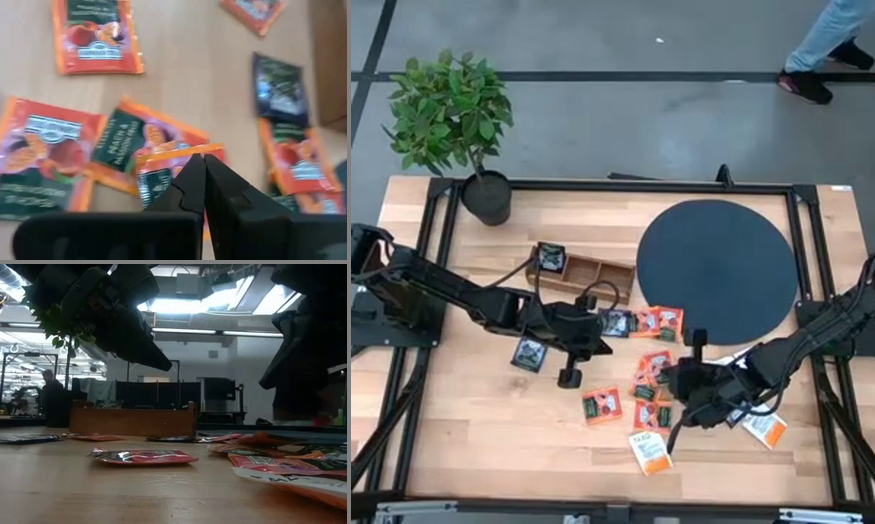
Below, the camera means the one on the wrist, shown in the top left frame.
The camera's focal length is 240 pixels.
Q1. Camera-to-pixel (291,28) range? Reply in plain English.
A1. Measured from the camera, pixel (291,28) is 11.2in away.

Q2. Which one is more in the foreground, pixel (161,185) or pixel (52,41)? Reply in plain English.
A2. When pixel (161,185) and pixel (52,41) are compared by distance to the camera, the closer is pixel (161,185).

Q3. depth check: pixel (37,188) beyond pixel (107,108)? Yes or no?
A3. no

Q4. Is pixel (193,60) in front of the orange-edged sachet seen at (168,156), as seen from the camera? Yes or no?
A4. no

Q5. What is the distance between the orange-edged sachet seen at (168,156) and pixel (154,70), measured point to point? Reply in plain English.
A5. Measured in 3D, the distance from the orange-edged sachet seen at (168,156) to pixel (154,70) is 3.2in.

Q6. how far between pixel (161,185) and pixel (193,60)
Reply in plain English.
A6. Pixel (161,185) and pixel (193,60) sit about 4.9in from each other.

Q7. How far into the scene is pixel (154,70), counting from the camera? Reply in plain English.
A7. In camera coordinates, pixel (154,70) has a depth of 8.0in.

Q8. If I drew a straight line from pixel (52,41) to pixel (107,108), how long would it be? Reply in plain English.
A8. The Euclidean distance from pixel (52,41) to pixel (107,108) measures 2.7in.

